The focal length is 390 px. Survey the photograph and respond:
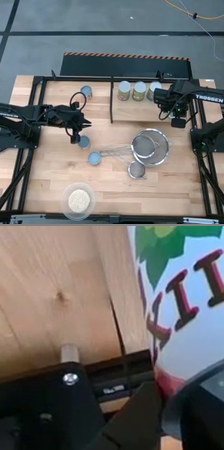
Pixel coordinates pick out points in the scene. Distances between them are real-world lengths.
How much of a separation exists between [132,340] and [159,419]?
169mm

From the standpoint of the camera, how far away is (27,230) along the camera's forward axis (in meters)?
0.20

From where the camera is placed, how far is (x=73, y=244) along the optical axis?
21.0cm

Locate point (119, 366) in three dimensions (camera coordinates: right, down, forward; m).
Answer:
(0.005, 0.020, 0.265)

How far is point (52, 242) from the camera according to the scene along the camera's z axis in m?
0.21

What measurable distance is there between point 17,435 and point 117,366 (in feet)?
0.25

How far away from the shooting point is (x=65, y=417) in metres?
0.27

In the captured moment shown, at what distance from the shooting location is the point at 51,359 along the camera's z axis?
0.26 m

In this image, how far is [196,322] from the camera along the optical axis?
0.09 meters

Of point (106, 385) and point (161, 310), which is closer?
point (161, 310)

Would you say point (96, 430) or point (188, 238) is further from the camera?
point (96, 430)

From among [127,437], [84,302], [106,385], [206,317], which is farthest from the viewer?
[106,385]

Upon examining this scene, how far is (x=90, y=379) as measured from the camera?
25.8cm

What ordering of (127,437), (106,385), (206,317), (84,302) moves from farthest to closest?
1. (106,385)
2. (84,302)
3. (206,317)
4. (127,437)

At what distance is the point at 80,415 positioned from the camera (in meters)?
0.27

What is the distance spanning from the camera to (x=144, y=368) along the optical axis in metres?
0.26

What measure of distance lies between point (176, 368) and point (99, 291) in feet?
0.47

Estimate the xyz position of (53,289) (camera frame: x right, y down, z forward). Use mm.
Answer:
(-33, -28, 227)

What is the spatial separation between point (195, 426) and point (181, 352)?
19 millimetres

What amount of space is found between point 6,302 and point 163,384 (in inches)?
6.08

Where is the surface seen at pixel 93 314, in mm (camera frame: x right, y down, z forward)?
(-11, -14, 241)

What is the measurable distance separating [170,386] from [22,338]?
0.552 feet
